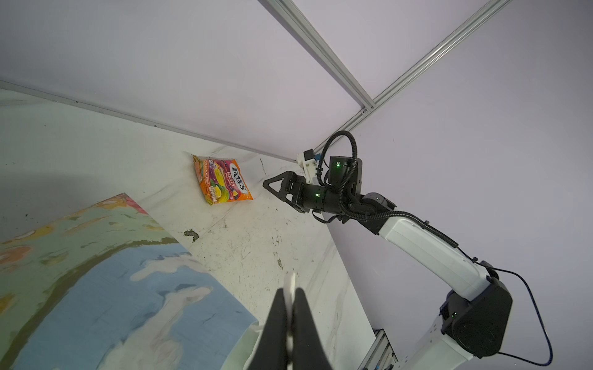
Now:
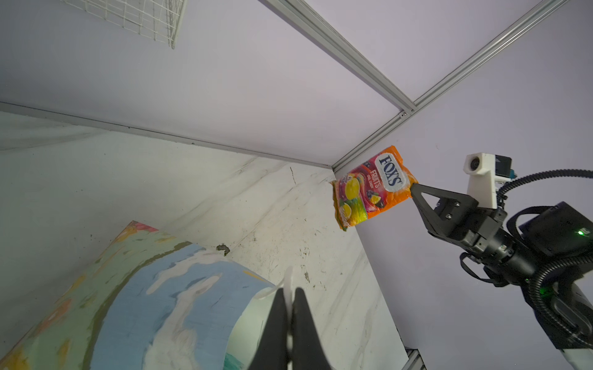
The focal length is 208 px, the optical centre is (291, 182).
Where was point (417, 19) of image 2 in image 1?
[375, 19]
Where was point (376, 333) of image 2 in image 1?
[346, 316]
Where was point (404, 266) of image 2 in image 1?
[369, 251]
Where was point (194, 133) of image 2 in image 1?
[157, 115]
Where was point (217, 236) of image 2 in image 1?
[184, 221]
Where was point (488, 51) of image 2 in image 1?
[430, 58]
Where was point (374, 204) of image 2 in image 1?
moved
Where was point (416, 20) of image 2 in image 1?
[375, 20]
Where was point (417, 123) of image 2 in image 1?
[376, 120]
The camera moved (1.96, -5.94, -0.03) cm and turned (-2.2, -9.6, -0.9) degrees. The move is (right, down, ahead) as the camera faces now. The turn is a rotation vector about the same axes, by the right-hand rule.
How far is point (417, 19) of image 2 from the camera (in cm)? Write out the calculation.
In image 1: (375, 19)
Lens distortion: small, but non-square pixels can throw off triangulation
Estimated depth ≈ 48.1 cm
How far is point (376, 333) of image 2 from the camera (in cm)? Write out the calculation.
In image 1: (346, 316)
Lens distortion: small, but non-square pixels can throw off triangulation
Estimated depth ≈ 66.1 cm
